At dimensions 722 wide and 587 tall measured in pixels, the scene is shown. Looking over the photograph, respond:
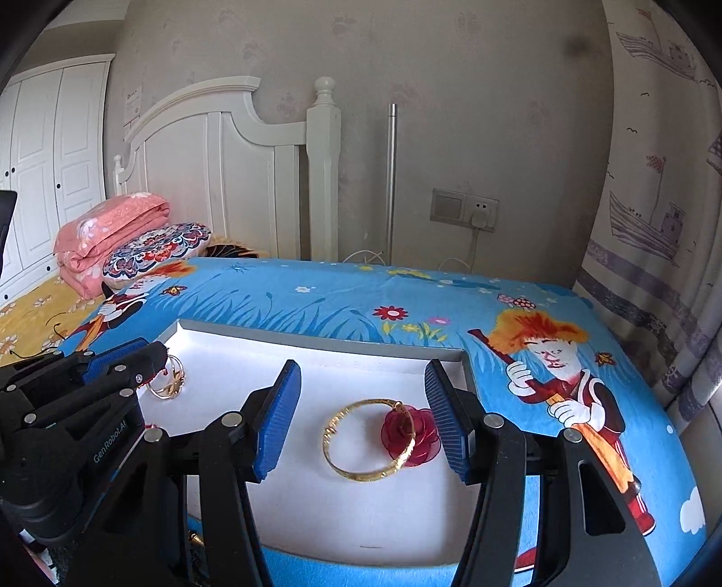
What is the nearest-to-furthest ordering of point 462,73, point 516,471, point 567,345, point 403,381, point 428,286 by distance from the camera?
point 516,471 < point 403,381 < point 567,345 < point 428,286 < point 462,73

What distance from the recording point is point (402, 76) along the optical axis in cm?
56.1

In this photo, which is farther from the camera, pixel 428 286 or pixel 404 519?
pixel 428 286

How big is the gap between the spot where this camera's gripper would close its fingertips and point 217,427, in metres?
0.077

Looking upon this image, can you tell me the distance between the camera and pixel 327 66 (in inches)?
23.60

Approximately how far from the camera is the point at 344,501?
14.1cm

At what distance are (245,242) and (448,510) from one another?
97.3 centimetres

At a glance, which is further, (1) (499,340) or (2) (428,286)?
(2) (428,286)

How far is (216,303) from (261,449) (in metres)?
0.333

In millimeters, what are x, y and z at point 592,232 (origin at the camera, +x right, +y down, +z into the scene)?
(449, -129, 397)

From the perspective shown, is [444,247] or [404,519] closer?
[404,519]

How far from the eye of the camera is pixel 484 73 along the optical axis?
19.06 inches

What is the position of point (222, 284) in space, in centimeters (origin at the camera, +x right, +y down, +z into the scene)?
(-21.2, -2.1, 38.4)

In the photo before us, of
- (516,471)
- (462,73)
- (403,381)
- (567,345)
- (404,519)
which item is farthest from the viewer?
(462,73)

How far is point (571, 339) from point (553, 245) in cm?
45.6

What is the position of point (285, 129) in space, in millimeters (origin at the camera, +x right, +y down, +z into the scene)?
(-223, -489, 679)

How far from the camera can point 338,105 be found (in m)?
0.652

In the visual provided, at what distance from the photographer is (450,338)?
29.8 centimetres

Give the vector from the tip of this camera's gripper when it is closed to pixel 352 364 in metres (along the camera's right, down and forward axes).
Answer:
(-0.011, 0.022, 0.112)

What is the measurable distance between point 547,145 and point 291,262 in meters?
0.679

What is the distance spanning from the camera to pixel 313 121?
2.054 feet

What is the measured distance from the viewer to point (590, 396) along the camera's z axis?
204 mm

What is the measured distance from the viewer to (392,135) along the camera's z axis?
1.883 ft

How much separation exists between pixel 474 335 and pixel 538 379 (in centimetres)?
9.3

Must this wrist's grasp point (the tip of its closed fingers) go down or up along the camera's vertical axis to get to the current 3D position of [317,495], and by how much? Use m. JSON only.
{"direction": "down", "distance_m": 0.089}

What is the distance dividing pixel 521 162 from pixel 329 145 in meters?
0.505

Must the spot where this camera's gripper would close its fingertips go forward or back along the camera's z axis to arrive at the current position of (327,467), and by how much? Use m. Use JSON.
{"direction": "forward", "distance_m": 0.033}
